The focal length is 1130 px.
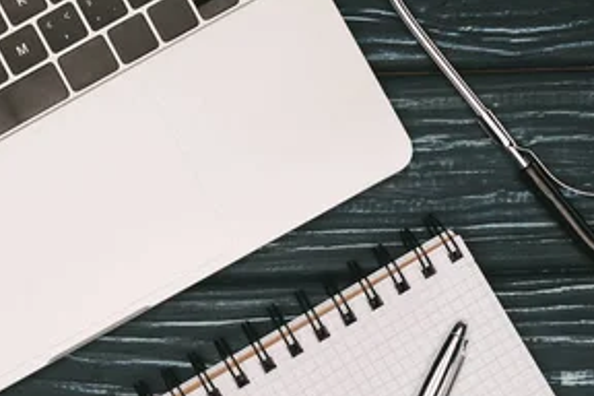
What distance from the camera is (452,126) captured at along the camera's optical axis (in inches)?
28.8

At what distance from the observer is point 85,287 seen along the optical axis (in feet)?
2.17

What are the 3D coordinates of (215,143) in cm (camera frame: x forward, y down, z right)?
(67, -3, -5)

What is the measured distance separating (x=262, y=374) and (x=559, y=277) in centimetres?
20

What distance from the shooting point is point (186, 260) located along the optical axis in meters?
0.66

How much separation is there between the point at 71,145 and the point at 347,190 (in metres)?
0.17

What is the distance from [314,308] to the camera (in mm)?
716

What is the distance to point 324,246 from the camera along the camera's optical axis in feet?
2.39

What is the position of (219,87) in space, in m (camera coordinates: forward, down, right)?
(0.67, -0.07, -0.05)

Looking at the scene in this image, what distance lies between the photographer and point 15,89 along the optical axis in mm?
659

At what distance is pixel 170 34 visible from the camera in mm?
664

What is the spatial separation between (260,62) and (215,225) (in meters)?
0.10

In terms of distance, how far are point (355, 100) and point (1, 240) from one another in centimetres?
22

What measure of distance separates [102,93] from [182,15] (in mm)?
66

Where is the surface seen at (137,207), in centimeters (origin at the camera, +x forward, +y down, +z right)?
(66, 1, -9)

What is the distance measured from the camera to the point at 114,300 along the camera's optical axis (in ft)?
2.17

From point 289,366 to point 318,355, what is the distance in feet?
0.06

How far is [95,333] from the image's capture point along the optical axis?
66 cm
